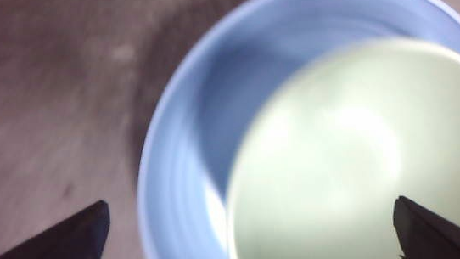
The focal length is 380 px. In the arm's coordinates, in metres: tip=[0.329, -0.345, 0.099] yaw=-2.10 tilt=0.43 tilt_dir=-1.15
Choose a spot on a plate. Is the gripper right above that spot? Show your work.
Plate: pixel (187, 166)
Spot straight below the gripper: (237, 191)
Error right in the picture ≈ -0.016 m
Error up in the picture ≈ 0.005 m
Picture right, in the arm's axes = (cos(yaw), sin(yaw)) = (cos(-2.10), sin(-2.10)) = (-0.505, -0.863)
Picture up, in the arm's axes = (-sin(yaw), cos(yaw)) = (0.863, -0.505)
Move = error right × picture right + error up × picture up = -0.016 × (-0.505, -0.863) + 0.005 × (0.863, -0.505) = (0.012, 0.011) m
Target = tip + move = (0.329, -0.345) + (0.012, 0.011) = (0.341, -0.334) m
Distance to move = √(0.012² + 0.011²) = 0.016 m
Lined up (within 0.02 m)? 0.016 < 0.02, so yes
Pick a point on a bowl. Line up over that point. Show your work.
Bowl: pixel (365, 184)
Spot straight below the gripper: (237, 191)
Error right in the picture ≈ 0.081 m
Error up in the picture ≈ -0.009 m
Picture right, in the arm's axes = (cos(yaw), sin(yaw)) = (cos(-2.10), sin(-2.10)) = (-0.505, -0.863)
Picture up, in the arm's axes = (-sin(yaw), cos(yaw)) = (0.863, -0.505)
Move = error right × picture right + error up × picture up = 0.081 × (-0.505, -0.863) + (-0.009) × (0.863, -0.505) = (-0.049, -0.065) m
Target = tip + move = (0.329, -0.345) + (-0.049, -0.065) = (0.280, -0.410) m
Distance to move = √((-0.049)² + (-0.065)²) = 0.081 m
Lined up before moving (within 0.02 m)? 0.081 ≥ 0.02, so no
